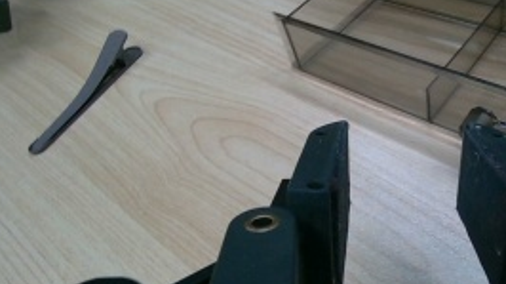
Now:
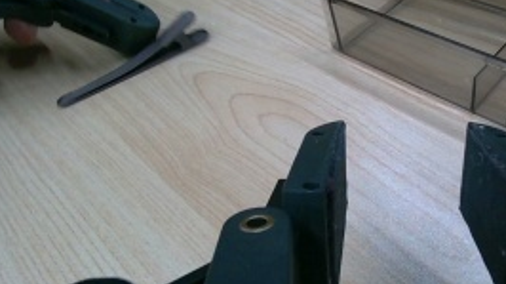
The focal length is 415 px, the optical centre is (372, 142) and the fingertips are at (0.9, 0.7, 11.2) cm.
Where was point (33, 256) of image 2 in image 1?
out of view
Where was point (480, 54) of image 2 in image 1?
[431, 66]
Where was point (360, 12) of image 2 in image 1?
[314, 31]
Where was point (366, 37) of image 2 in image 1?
[324, 54]
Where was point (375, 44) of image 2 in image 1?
[334, 61]
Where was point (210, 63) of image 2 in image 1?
[171, 89]
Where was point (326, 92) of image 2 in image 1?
[286, 111]
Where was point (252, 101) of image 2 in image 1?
[214, 125]
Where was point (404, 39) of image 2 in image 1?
[361, 54]
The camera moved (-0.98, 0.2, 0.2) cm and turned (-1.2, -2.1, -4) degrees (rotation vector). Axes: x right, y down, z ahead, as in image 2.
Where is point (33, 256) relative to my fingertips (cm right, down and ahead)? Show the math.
Match in image 1: out of view, so can't triangulate
Estimated depth ~ 14.4 cm
Right of the camera = (x - centre x) * depth / focal length = (33 - 372) * 14.4 / 415 = -11.8 cm
Down from the camera = (y - centre y) * depth / focal length = (256 - 142) * 14.4 / 415 = 4.0 cm
Offset = (right, down, depth) - fingertips = (-11.8, 4.0, 14.4) - (0.9, 0.7, 11.2) = (-12.7, 3.3, 3.2) cm
Between the fingers? no
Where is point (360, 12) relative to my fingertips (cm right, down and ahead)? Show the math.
Match in image 1: (314, 31)
Lens distortion: small
Corrected for the turn = (314, 31) rotated by (1.2, 2.1, 4) degrees = (337, 19)
Parallax in x = 337 - 360 = -23 px
Pixels from centre = 337 - 372 = -35 px
Depth = (focal length * move right - pixels from centre * move ahead) / parallax = (415 * (-0.98) - (-35) * 0.2) / (-23) = (-406.7 - (-7)) / (-23) = -399.7 / (-23) = 17.4 cm
Right of the camera = (x - centre x) * depth / focal length = (360 - 372) * 17.4 / 415 = -0.5 cm
Down from the camera = (y - centre y) * depth / focal length = (12 - 142) * 17.4 / 415 = -5.5 cm
Offset = (right, down, depth) - fingertips = (-0.5, -5.5, 17.4) - (0.9, 0.7, 11.2) = (-1.4, -6.2, 6.2) cm
Between the fingers? no
